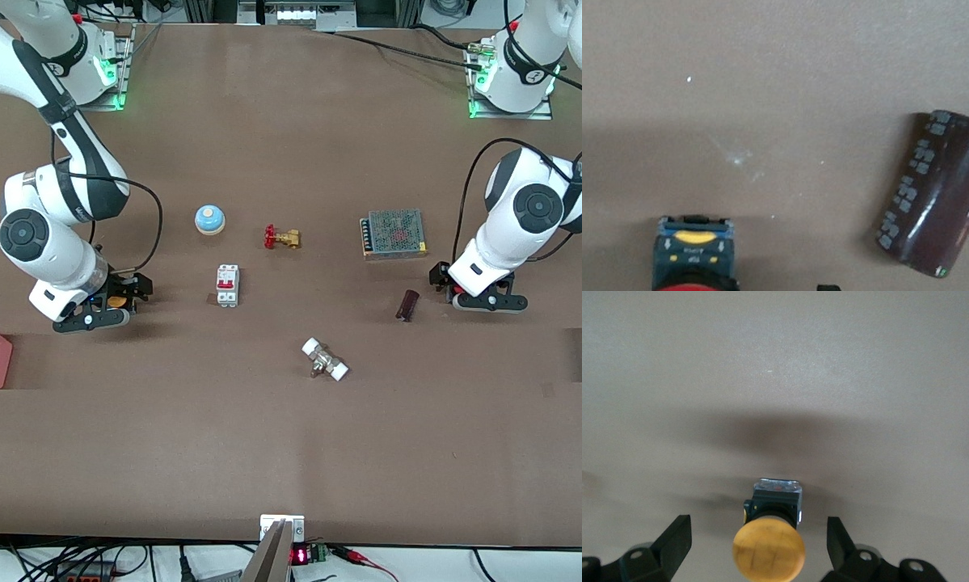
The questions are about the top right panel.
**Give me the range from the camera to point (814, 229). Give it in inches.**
Somewhere near 7.7 in.

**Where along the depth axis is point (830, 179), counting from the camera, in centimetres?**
Point (830, 179) sits about 19.4 cm away.

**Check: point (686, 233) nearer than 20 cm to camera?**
yep

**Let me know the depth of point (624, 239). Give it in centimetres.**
Roughly 18.3 cm.

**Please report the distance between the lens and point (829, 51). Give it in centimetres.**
It's roughly 18.6 cm from the lens.

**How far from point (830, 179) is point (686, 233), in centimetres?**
Just about 7.0 cm.

